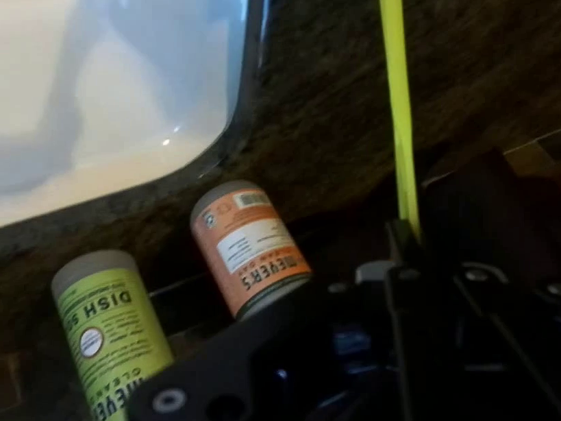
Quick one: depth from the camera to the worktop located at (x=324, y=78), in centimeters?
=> 36.8 centimeters
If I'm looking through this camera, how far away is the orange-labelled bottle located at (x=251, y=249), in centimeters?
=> 37.5 centimeters
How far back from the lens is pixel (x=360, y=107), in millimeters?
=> 423 millimeters
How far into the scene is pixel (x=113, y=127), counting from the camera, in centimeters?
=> 40.0 centimeters
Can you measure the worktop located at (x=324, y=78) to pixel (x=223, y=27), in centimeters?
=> 8.3 centimeters
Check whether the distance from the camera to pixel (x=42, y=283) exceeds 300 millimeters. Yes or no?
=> Yes
